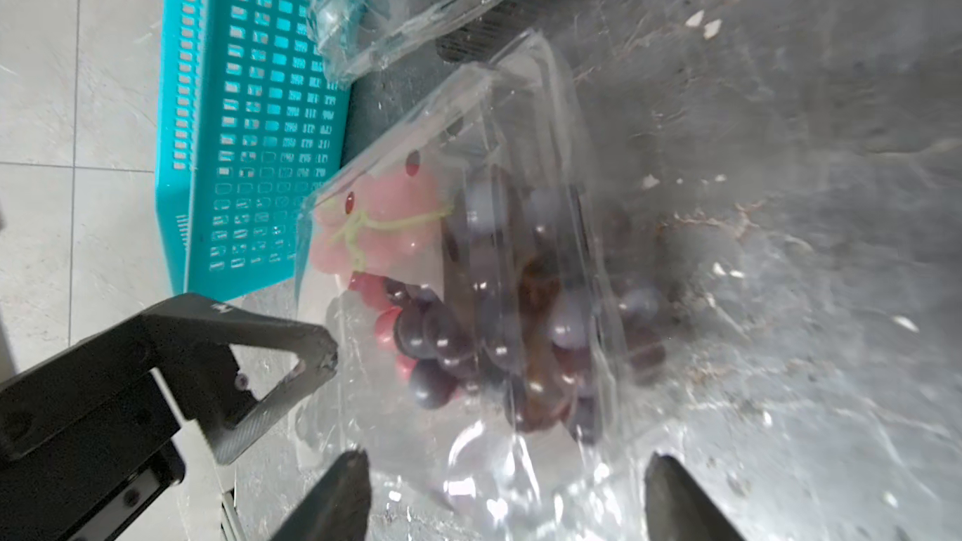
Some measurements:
Euclidean distance to the teal basket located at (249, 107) from fingertips - 29.6 cm.
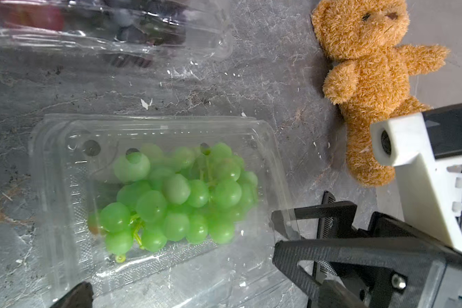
Euclidean distance to the tan plush teddy bear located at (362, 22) from fingertips - 43.4 cm.
